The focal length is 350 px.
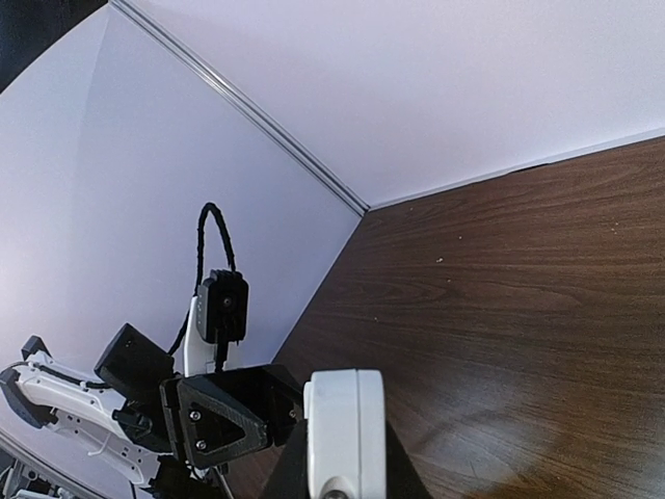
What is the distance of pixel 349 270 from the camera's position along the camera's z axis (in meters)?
0.76

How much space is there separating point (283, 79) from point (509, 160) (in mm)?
494

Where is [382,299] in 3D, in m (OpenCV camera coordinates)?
(0.077, 0.089, 0.592)

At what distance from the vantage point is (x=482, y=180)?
587 millimetres

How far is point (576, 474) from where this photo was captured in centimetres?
19.7

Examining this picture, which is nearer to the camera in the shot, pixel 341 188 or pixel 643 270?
pixel 643 270

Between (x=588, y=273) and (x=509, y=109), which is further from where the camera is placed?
(x=509, y=109)

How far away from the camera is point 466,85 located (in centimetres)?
48.6

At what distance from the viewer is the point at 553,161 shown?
0.46 meters

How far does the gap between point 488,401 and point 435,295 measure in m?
0.20

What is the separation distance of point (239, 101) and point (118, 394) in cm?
73.6

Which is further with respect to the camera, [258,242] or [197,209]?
[258,242]

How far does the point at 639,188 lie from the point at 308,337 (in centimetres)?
63.1

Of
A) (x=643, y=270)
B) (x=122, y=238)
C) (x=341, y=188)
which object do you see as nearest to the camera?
(x=643, y=270)

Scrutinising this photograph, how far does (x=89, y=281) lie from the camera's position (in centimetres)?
63.3

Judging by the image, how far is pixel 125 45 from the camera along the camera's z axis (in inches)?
27.14

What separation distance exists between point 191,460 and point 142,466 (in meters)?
0.39

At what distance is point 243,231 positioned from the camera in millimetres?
819

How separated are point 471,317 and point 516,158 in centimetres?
29.6

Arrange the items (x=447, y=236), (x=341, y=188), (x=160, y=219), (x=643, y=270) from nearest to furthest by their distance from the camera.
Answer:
(x=643, y=270) < (x=447, y=236) < (x=160, y=219) < (x=341, y=188)

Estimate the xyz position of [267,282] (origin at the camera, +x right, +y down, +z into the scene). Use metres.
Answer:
(-0.168, 0.083, 0.833)

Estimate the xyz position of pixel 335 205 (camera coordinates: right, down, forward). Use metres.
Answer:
(-0.007, -0.113, 0.949)

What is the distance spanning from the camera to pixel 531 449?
0.799 feet
